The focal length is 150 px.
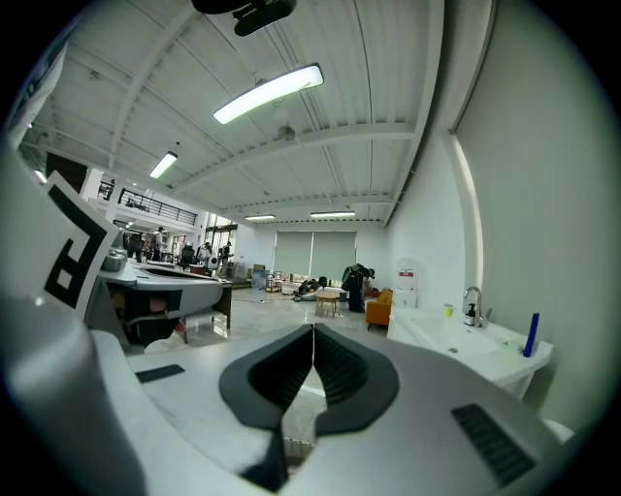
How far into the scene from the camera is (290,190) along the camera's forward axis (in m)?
3.422

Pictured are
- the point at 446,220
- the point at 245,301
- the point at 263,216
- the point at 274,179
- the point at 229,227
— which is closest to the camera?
the point at 446,220

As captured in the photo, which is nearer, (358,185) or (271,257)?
(358,185)

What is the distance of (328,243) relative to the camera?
5488 millimetres

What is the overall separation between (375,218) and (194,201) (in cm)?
592.0

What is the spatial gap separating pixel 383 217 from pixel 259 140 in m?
4.211

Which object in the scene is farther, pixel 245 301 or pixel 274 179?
pixel 245 301

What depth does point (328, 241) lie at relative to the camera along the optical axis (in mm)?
5490

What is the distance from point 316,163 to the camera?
7.760 feet

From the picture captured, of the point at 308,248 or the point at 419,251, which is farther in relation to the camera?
the point at 308,248

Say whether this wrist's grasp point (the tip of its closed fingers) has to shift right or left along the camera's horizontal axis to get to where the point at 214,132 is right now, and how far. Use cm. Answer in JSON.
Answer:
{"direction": "left", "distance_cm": 145.2}

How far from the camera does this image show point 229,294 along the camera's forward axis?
6.837ft

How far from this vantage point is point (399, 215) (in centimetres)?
318.6

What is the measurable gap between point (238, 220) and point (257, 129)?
4.185 metres

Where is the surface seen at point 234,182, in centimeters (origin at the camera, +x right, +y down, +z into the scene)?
(-187.4, -171.8, 305.4)

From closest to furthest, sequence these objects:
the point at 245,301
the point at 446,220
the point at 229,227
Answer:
the point at 446,220 < the point at 245,301 < the point at 229,227

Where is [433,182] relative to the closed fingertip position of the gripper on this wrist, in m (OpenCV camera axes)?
(1.469, -0.921, 1.259)

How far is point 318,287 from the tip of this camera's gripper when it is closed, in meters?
5.376

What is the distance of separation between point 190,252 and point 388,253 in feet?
23.922

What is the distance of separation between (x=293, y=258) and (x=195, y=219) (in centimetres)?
459.1

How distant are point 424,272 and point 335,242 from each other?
3861 mm

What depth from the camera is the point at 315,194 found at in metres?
3.545

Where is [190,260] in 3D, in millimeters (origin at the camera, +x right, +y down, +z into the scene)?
(-4783, 239, 4759)

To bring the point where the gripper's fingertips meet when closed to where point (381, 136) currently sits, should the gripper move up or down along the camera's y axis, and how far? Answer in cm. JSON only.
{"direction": "up", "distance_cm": 148.9}

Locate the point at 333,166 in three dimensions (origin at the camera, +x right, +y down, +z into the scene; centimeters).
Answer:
(37.6, -159.3, 239.1)

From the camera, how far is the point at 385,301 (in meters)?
2.909

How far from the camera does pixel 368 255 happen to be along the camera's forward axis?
4910 mm
